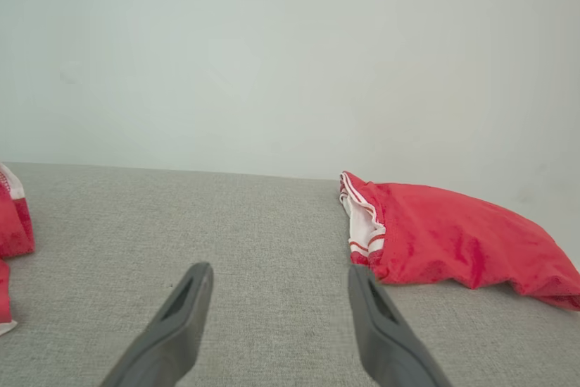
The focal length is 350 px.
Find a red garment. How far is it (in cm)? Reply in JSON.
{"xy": [433, 236], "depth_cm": 31.4}
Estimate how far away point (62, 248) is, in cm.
26.6
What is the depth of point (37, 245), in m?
0.266
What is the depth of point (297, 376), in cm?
20.0
